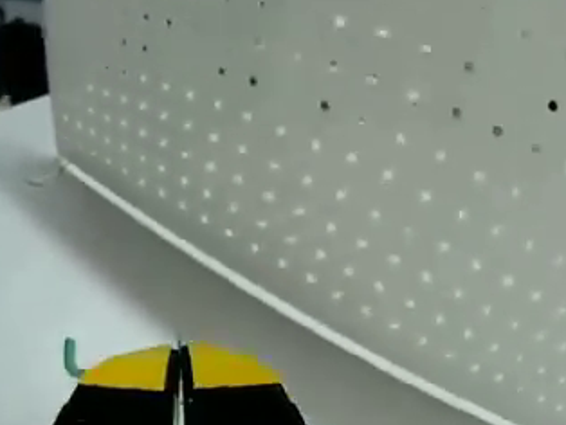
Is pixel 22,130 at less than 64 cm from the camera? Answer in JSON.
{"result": true}

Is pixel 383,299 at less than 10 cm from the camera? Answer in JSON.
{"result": false}

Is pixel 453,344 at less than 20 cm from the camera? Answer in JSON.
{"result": false}

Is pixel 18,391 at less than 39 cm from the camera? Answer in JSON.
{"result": true}

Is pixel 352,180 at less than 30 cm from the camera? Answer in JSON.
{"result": true}

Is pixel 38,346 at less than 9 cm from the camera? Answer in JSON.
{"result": false}

